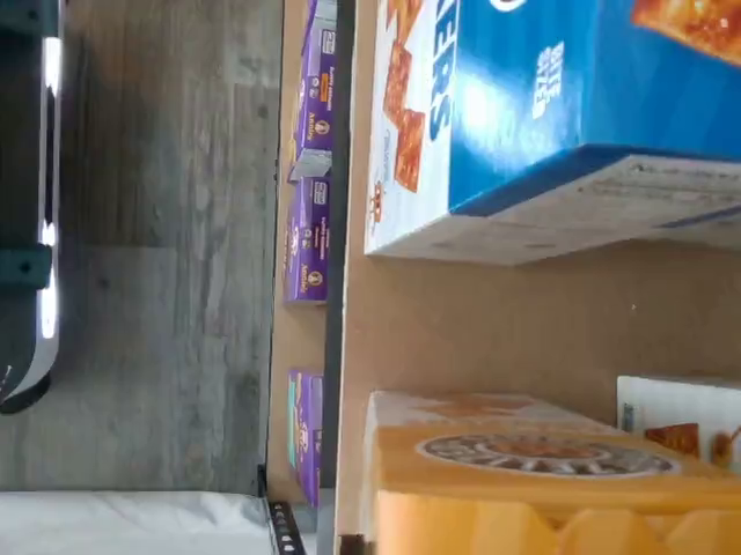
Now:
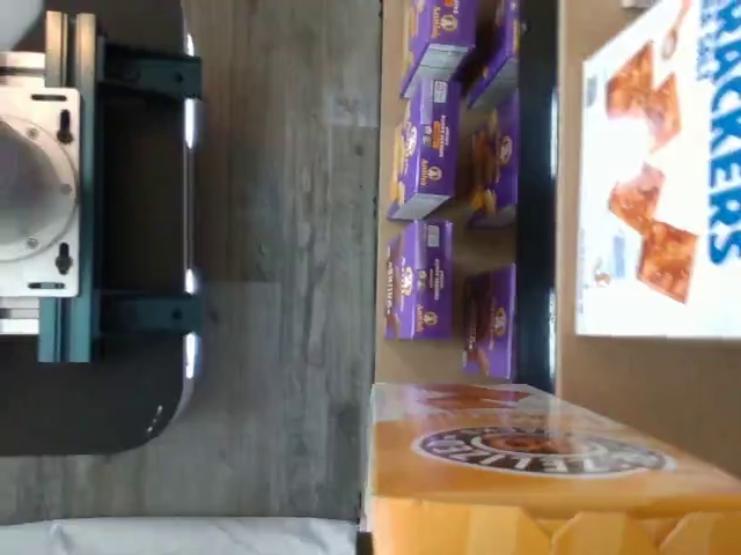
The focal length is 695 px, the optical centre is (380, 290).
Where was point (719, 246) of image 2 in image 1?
[435, 120]
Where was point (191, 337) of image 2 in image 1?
[49, 293]
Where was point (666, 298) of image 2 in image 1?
[407, 192]
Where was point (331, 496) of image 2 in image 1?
[227, 469]
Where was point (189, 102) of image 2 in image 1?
[49, 42]
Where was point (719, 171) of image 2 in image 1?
[440, 35]
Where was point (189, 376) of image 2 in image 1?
[46, 336]
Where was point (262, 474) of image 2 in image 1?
[154, 447]
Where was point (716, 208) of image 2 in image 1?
[435, 78]
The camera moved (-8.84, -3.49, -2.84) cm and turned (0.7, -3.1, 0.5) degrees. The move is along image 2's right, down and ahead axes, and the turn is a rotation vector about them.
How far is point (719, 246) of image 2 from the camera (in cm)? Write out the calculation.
Same point in image 1: (435, 120)
Lens distortion: small
Without the rotation = (435, 120) rotated by (-0.7, 3.1, -0.5) degrees = (471, 127)
Parallax in x = 471 - 719 = -248 px
Pixels from centre = 471 - 380 = 91 px
Depth = (focal length * move right - pixels from centre * move ahead) / parallax = (695 * (-8.84) - 91 * (-2.84)) / (-248) = (-6143.8 - (-258.44)) / (-248) = -5885.36 / (-248) = 23.7 cm
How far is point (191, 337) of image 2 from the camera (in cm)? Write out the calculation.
Same point in image 1: (49, 293)
Lens distortion: small
Without the rotation = (49, 293) rotated by (-0.7, 3.1, -0.5) degrees = (94, 304)
Parallax in x = 94 - 191 = -97 px
Pixels from centre = 94 - 380 = -286 px
Depth = (focal length * move right - pixels from centre * move ahead) / parallax = (695 * (-8.84) - (-286) * (-2.84)) / (-97) = (-6143.8 - 812.24) / (-97) = -6956.04 / (-97) = 71.7 cm
